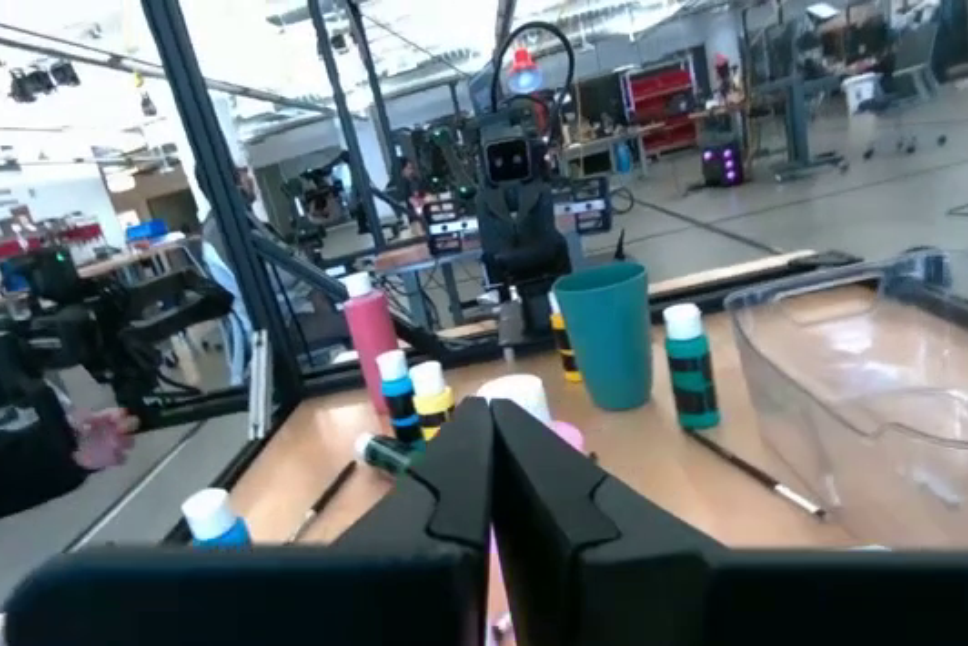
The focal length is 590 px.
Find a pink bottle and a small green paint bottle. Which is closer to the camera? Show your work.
Pink bottle: pixel (364, 308), depth: about 65.8 cm
Small green paint bottle: pixel (688, 348), depth: about 46.9 cm
Depths: 46.9 < 65.8
Closer to the camera: small green paint bottle
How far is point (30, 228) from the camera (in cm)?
425.0
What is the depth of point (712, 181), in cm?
594.1
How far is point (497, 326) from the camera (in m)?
0.885
